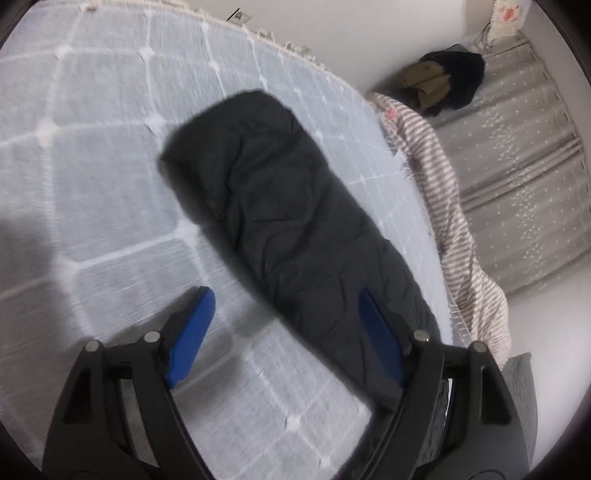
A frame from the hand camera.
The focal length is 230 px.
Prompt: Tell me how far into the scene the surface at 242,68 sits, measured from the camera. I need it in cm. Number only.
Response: 17.2

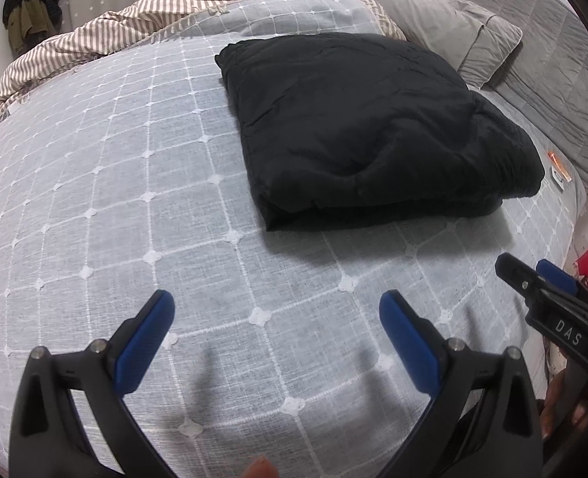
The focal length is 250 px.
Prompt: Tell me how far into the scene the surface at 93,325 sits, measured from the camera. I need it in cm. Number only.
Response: 15.0

